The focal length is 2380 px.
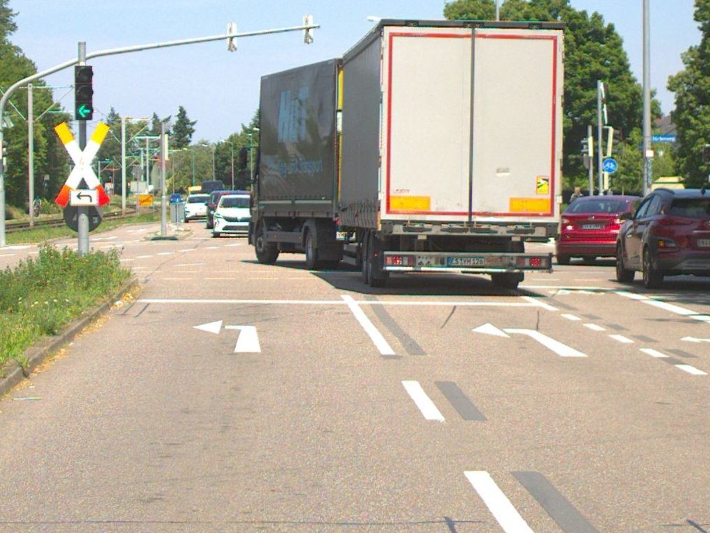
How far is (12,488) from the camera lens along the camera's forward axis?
1211 centimetres

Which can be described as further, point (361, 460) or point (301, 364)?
point (301, 364)

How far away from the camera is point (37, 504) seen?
11.5 m

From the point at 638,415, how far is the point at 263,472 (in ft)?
14.3

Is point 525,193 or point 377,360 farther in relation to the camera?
point 525,193

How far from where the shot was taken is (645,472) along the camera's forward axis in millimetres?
13005

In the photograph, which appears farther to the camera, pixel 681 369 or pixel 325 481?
pixel 681 369

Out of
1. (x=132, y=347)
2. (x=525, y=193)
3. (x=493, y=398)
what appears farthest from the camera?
(x=525, y=193)

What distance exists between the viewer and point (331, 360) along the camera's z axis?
20.9 m

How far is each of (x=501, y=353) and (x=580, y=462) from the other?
853cm

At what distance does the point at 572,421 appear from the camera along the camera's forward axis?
15936 millimetres

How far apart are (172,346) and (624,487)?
10.5 metres

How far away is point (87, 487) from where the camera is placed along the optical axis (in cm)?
1212

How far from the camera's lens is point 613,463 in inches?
533

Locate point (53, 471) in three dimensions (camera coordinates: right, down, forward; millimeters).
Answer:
(-1622, 1093, 12795)

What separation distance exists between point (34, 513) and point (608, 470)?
3.50 metres

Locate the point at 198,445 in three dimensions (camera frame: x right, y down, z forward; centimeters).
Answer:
(-93, 106, 1413)

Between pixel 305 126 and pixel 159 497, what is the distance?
34.1 m

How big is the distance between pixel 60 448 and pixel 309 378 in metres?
5.27

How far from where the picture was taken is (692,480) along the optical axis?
12.9 m

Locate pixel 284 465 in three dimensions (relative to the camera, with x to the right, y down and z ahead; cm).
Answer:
(-39, 109, 1319)

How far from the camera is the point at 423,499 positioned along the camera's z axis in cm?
1187

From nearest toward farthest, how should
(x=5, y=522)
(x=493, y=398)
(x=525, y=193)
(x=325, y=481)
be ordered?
1. (x=5, y=522)
2. (x=325, y=481)
3. (x=493, y=398)
4. (x=525, y=193)
